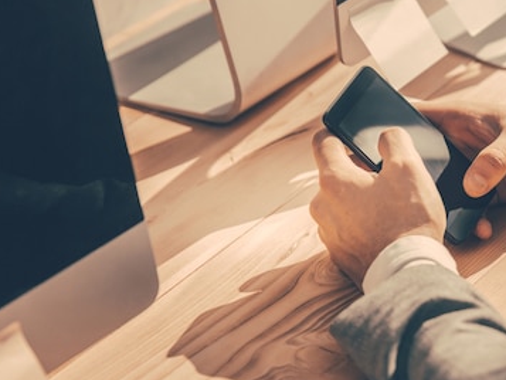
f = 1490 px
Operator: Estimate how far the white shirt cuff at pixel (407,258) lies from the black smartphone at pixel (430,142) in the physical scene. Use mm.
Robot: 150 mm
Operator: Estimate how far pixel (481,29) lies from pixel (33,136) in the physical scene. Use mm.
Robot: 590 mm
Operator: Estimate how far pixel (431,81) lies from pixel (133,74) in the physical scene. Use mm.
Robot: 286 mm
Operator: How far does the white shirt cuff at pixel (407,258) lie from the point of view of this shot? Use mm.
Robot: I'd estimate 1110 mm.
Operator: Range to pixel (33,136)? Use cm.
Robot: The depth is 97.6 cm.
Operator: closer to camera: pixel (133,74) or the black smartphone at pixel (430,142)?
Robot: Looks like the black smartphone at pixel (430,142).
